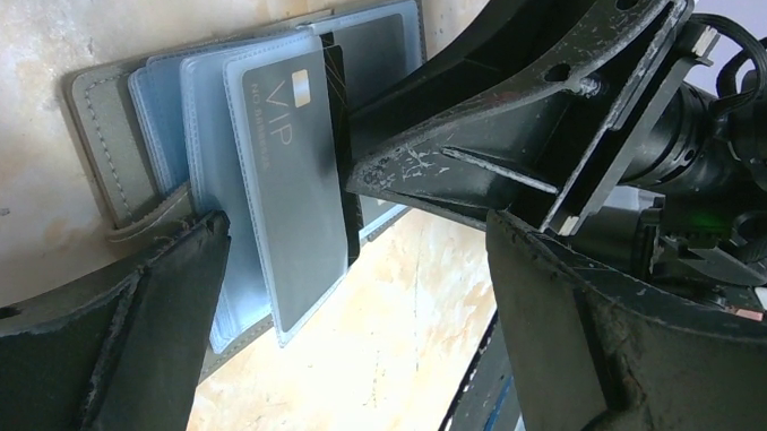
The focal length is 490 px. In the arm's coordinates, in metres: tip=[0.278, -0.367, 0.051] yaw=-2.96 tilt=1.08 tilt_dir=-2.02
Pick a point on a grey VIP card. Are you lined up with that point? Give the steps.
Grey VIP card: at (301, 226)
Spot straight below the gripper: (306, 214)
Offset right in the picture ~ -0.002 m
Offset up in the picture ~ -0.004 m
Picture right, in the arm's axes = (cos(yaw), sin(yaw)) = (cos(-2.96), sin(-2.96)) = (-0.984, -0.181)
Picture up, in the arm's axes = (-sin(yaw), cos(yaw)) = (0.181, -0.984)
Move = offset right * picture right + offset up * picture up = -0.002 * (-0.984, -0.181) + (-0.004) * (0.181, -0.984) = (0.001, 0.004) m
New position = tip + move = (0.278, -0.367) + (0.001, 0.004) = (0.279, -0.363) m
Length of the move = sqrt(0.001**2 + 0.004**2) = 0.004 m
Lined up (within 0.02 m)? 0.004 < 0.02, so yes
